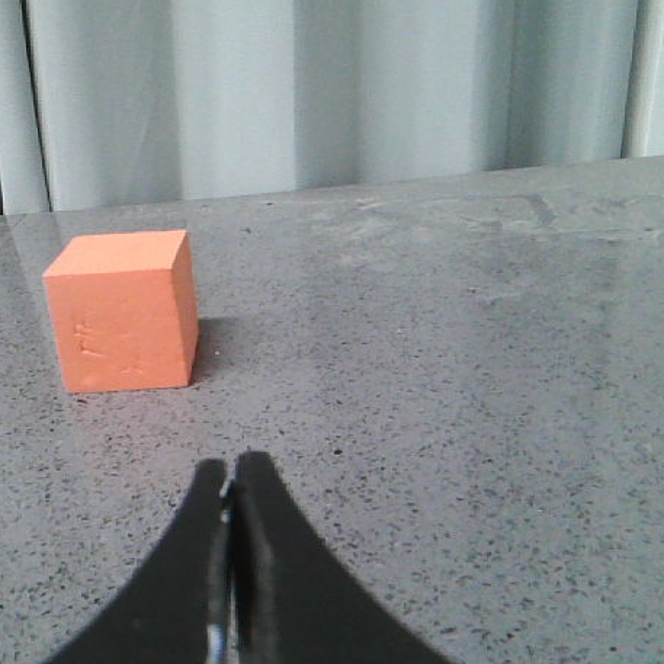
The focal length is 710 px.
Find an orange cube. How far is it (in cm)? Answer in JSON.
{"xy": [121, 288], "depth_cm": 32.2}
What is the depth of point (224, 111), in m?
0.638
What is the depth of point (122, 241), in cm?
35.9
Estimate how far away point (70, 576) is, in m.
0.235
